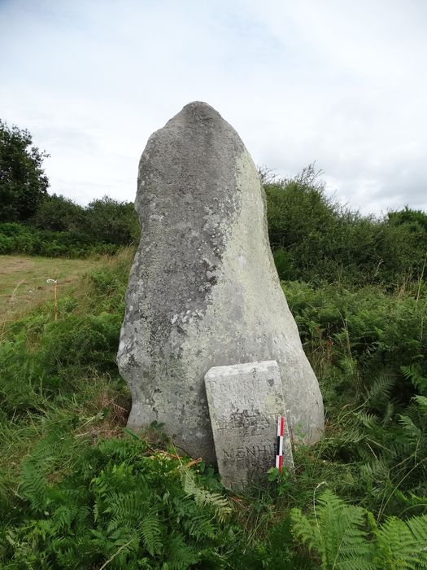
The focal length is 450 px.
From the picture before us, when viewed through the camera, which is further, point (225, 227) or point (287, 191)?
point (287, 191)

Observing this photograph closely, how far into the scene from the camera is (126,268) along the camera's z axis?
344 inches

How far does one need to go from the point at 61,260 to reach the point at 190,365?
37.9 feet

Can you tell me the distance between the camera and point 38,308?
23.4 feet

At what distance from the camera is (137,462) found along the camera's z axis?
2432 millimetres

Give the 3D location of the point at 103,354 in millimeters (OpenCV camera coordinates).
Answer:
(-998, 632, 4059)

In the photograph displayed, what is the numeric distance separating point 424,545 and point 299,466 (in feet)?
3.44

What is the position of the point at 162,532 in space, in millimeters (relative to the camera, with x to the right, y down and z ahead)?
(-227, 1099, 1982)

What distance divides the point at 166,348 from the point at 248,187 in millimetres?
1347

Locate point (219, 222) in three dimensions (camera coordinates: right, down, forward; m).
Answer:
(0.04, -0.43, 3.11)

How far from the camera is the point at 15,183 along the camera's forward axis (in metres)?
20.5

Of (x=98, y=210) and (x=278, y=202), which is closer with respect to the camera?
(x=278, y=202)

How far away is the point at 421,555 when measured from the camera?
5.72 ft

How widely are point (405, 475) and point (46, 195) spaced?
22159 millimetres

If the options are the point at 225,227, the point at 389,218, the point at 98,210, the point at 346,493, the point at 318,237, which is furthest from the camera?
the point at 98,210

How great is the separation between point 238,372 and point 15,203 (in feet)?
67.0

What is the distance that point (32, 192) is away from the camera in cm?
2120

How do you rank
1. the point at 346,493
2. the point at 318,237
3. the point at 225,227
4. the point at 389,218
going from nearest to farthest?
the point at 346,493 → the point at 225,227 → the point at 318,237 → the point at 389,218

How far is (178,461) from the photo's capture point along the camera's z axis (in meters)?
2.55

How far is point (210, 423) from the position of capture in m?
2.80

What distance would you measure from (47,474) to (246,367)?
52.5 inches

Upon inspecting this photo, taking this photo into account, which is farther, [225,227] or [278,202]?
[278,202]

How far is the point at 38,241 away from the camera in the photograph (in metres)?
14.5
